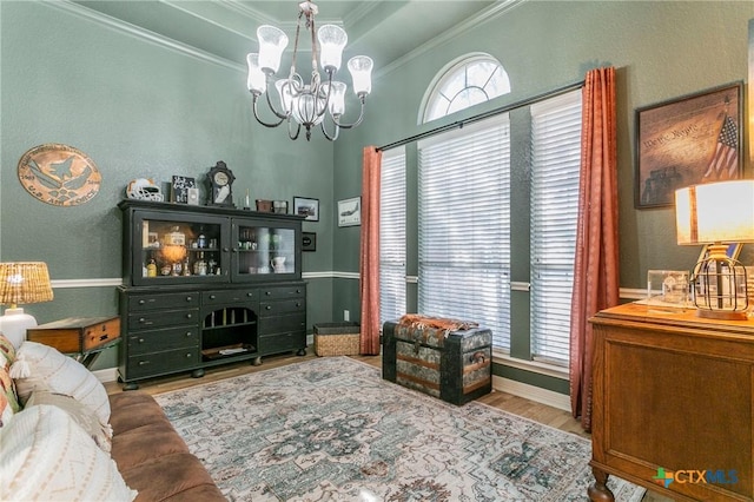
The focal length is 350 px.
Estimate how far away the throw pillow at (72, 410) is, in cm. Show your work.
Opposite edges: (30, 393), (111, 437)
Physical size ≈ 34.7 cm
Size in the image = √((111 - 30)² + (437 - 393)²) = 92 px
Distance from the camera = focal length · physical size / size in the image = 350 · 34.7 / 92 = 132.0 cm
